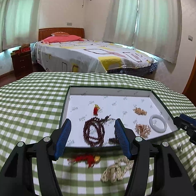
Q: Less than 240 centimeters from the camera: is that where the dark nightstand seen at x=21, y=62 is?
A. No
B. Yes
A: B
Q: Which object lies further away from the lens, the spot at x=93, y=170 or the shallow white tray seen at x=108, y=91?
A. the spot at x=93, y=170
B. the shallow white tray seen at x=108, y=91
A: B
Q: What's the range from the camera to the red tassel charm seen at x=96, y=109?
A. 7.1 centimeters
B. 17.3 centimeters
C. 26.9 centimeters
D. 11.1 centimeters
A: C
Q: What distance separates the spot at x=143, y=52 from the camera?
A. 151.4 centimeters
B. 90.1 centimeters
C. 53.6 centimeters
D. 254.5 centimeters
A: A
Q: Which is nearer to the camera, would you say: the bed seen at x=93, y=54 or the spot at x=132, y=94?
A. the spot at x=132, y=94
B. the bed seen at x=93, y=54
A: A
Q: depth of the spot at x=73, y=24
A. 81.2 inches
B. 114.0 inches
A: A
